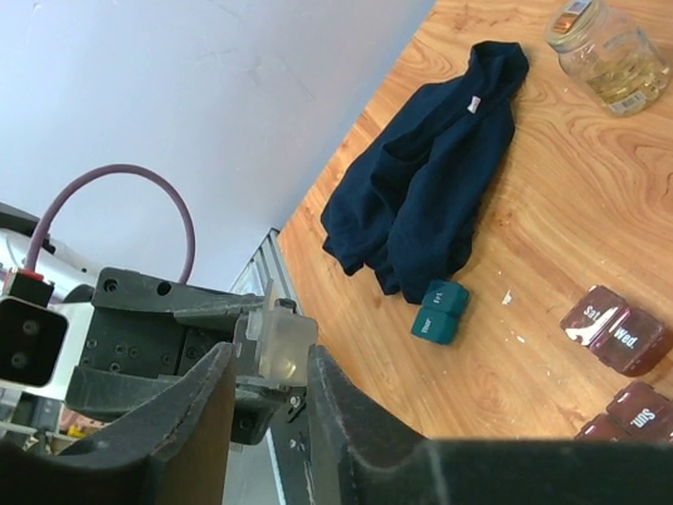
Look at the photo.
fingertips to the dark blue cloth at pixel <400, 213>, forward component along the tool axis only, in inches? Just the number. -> 11.7
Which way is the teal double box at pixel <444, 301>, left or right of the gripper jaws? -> right
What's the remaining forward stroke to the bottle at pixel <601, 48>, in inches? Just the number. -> 10.9
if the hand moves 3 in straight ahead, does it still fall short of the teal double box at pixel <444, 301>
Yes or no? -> Yes
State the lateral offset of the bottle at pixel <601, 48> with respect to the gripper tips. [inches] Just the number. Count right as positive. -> 9.0
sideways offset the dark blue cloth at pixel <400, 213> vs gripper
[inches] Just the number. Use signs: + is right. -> 4.6
